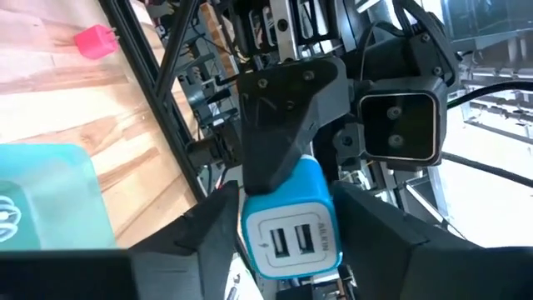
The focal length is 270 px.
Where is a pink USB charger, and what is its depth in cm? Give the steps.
Location: (95, 41)
Edges: (79, 51), (114, 33)
Span in pixels = sqrt((114 - 79)^2 + (51 - 33)^2) = 39 px
Actual span: about 5.3 cm
Distance from the camera = focal length * actual span / span in pixels = 270 * 5.3 / 39 = 36.7 cm
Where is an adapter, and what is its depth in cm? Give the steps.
Location: (289, 219)
Edges: (243, 235), (333, 207)
Span in pixels = sqrt((333 - 243)^2 + (235 - 207)^2) = 94 px
Actual span: about 3.2 cm
Distance from the camera = focal length * actual span / span in pixels = 270 * 3.2 / 94 = 9.2 cm
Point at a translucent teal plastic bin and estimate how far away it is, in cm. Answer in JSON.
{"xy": [52, 207], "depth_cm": 24.2}
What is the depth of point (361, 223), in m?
0.08
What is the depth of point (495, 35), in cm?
246.4
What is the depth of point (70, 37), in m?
0.37
